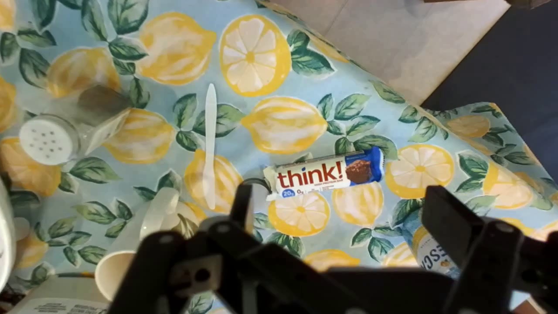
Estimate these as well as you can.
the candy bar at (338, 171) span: 0.131 m.
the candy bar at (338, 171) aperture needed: 0.038 m.
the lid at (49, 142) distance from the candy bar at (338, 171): 0.269 m.
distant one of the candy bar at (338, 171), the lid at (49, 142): The candy bar.
